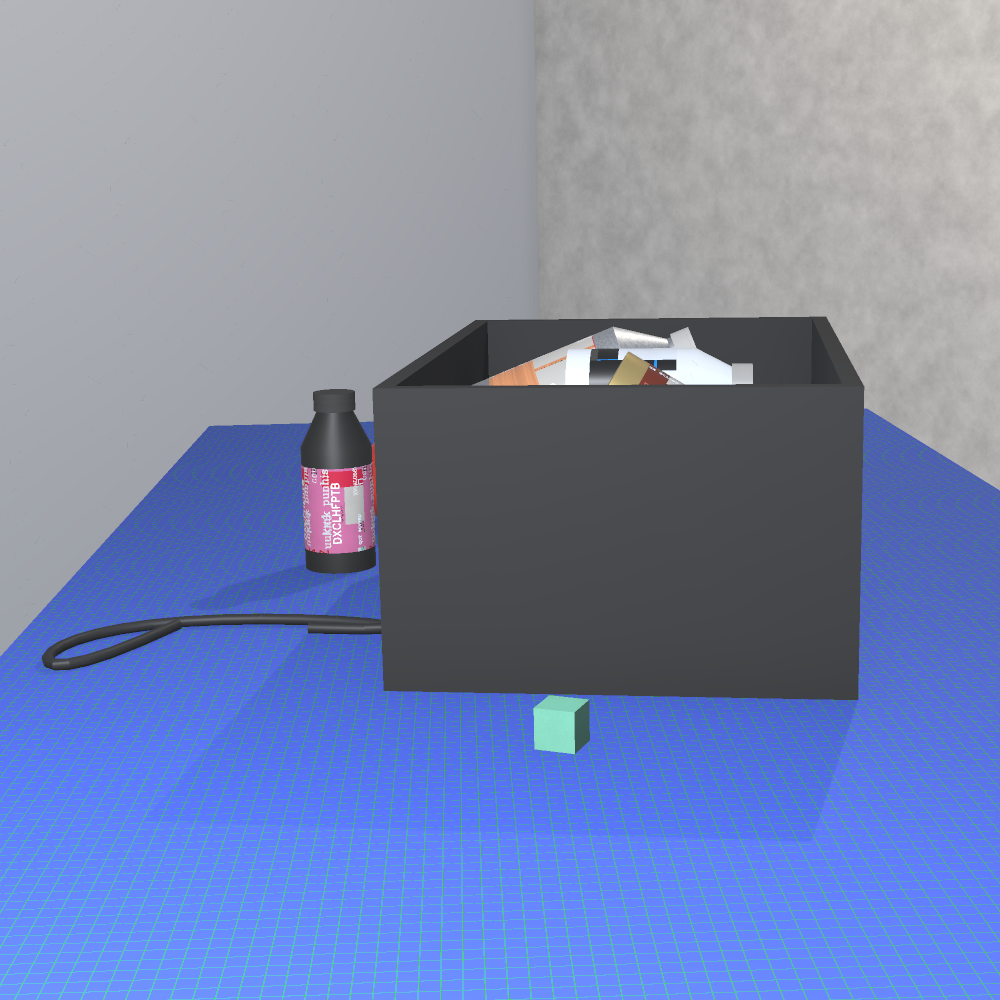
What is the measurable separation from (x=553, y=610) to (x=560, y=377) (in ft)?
0.81

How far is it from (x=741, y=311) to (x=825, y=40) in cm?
63.1

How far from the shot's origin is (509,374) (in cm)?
115.9

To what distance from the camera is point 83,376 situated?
3.61 meters

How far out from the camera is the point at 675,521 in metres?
0.92

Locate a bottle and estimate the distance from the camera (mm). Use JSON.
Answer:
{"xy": [337, 487], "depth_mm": 1219}

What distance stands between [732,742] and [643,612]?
0.10m

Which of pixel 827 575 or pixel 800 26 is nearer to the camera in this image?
pixel 827 575

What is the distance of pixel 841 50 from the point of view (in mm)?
3631

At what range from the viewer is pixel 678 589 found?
92.5 centimetres

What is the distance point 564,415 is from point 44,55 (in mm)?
2843

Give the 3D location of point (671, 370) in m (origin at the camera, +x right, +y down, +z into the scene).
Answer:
(0.108, -0.081, 1.078)

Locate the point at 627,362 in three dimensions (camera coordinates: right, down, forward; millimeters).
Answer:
(75, -81, 1013)

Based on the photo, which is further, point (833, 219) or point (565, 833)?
point (833, 219)

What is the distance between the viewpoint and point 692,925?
66.1 centimetres

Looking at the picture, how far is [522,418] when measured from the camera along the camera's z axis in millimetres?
918

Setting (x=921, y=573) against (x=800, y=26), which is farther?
(x=800, y=26)

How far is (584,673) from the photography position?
942 mm
